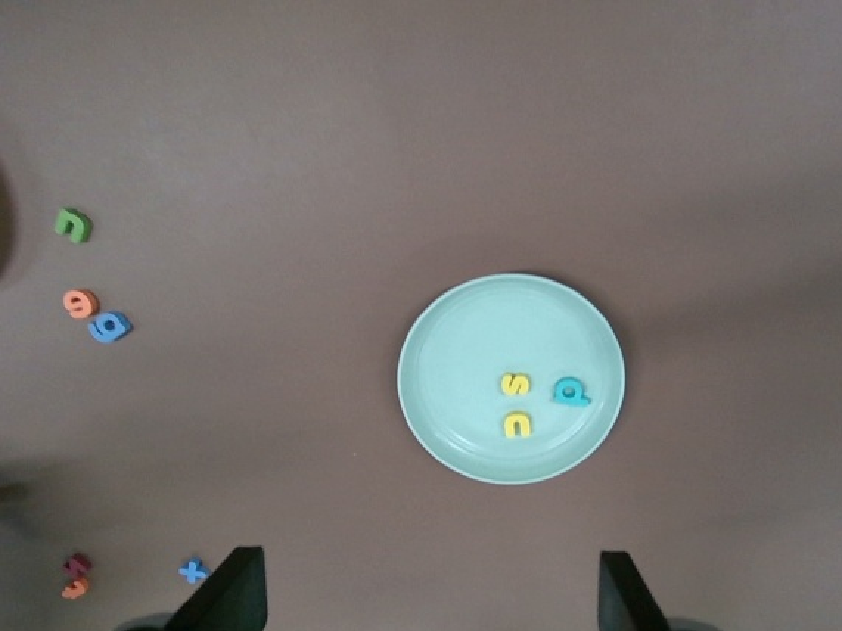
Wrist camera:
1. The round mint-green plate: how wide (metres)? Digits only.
0.196
